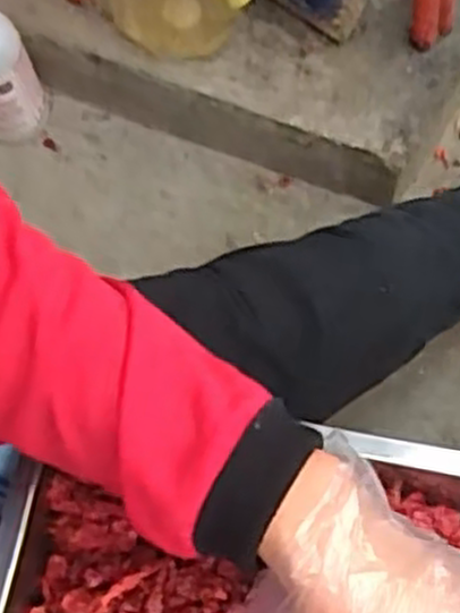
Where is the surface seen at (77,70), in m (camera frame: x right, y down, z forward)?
(-0.150, -0.231, 0.968)

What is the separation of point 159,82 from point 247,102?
0.096m

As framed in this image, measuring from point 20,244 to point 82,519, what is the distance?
155mm

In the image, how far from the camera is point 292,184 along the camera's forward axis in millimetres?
938

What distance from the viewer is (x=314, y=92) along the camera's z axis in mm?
896

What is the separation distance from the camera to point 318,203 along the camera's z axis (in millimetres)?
935

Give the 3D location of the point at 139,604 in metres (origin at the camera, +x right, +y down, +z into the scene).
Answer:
(-0.044, 0.144, 0.422)

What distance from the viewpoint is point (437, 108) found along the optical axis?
2.899 feet

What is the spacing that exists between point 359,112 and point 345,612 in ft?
2.058

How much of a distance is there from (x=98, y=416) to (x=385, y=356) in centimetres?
34.9

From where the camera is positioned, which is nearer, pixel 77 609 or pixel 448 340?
pixel 77 609

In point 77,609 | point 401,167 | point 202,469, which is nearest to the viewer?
point 202,469

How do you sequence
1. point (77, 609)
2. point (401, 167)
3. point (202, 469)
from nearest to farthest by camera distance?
point (202, 469), point (77, 609), point (401, 167)

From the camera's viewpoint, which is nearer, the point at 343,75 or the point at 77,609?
the point at 77,609

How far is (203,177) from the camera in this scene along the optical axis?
0.958m

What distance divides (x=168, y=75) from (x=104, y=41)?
0.238ft

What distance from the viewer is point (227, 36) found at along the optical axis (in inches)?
36.62

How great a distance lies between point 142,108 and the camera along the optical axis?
967 mm

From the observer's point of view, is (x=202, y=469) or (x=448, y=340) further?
(x=448, y=340)

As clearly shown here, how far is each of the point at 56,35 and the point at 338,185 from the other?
1.019ft

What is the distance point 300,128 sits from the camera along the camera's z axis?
2.891 ft

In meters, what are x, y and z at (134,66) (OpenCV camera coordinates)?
(-0.090, -0.228, 0.928)

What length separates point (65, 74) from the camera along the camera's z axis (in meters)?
0.981
